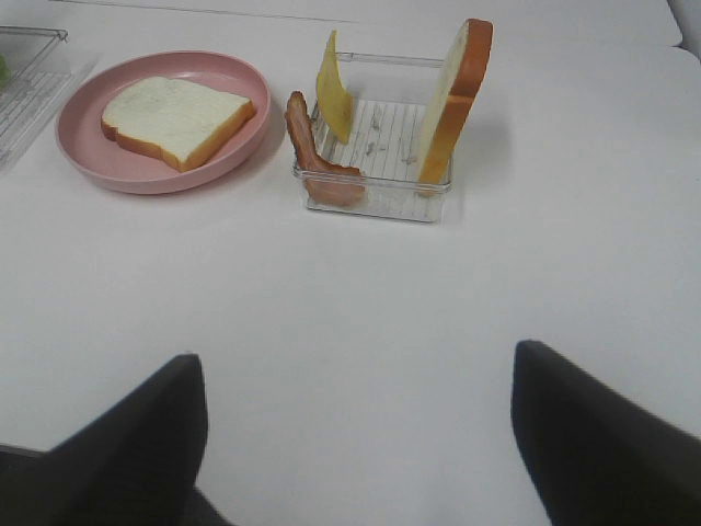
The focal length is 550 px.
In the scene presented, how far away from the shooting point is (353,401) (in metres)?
0.372

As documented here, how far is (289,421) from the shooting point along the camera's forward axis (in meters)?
0.364

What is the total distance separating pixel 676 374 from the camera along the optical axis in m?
0.384

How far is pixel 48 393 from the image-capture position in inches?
14.95

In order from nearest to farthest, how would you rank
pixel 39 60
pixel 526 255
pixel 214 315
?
pixel 214 315
pixel 526 255
pixel 39 60

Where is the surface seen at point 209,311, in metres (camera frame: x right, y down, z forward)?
(-0.108, 0.052, 0.420)

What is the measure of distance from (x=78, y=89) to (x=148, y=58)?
0.268ft

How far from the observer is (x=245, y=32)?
684mm

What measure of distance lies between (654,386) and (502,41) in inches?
17.64

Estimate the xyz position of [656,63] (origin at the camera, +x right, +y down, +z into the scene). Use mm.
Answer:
(351, -207, 634)

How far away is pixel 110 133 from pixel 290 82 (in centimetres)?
20.0

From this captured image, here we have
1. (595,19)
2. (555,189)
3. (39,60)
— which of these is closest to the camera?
(555,189)

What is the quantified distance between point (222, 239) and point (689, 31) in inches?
24.90

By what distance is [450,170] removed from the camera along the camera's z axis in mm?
459

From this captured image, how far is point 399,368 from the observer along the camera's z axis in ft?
1.270

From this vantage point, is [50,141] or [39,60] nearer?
[50,141]

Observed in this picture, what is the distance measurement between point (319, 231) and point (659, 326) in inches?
10.74

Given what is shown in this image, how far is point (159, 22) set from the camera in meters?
0.700

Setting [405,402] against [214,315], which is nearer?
[405,402]

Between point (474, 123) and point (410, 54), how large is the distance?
0.143 meters

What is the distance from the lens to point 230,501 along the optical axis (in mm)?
333

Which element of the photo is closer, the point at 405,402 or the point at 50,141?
the point at 405,402

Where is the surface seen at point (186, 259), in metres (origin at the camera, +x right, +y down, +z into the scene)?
(-0.136, 0.013, 0.455)
